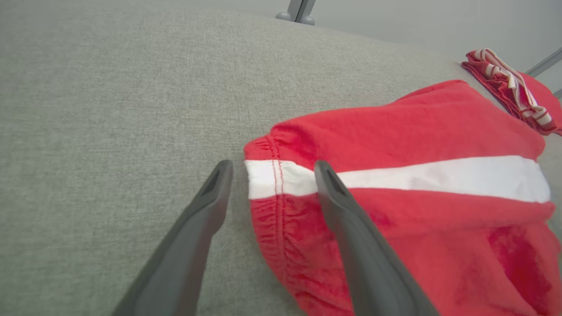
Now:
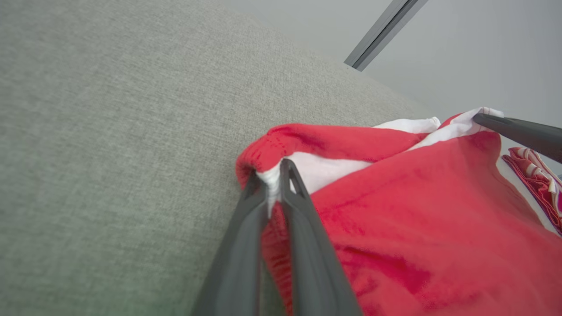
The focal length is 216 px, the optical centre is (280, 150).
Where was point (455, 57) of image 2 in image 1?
out of view
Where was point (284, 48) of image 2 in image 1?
[185, 27]
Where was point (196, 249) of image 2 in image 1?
[104, 252]
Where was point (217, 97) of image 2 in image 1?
[107, 108]
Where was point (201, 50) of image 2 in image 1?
[86, 64]
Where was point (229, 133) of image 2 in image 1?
[123, 140]
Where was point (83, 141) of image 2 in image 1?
out of view
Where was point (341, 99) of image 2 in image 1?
[253, 64]
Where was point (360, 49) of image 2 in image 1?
out of view
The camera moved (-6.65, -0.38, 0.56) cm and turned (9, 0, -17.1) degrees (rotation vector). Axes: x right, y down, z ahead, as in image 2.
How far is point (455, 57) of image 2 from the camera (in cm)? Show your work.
In image 1: out of view, so can't triangulate
Estimated depth: about 54.4 cm
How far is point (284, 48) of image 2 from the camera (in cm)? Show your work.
In image 1: (185, 27)
Lens distortion: small
With the camera's turn undone = (185, 27) rotated by (-9, 0, 17.1) degrees = (225, 48)
Shift in x = 225 - 284 = -59 px
Pixels from centre = 225 - 280 = -55 px
Depth = (focal length * move right - pixels from centre * move ahead) / shift = (216 * (-6.65) - (-55) * 0.56) / (-59) = (-1436.4 - (-30.8)) / (-59) = -1405.6 / (-59) = 23.8 cm
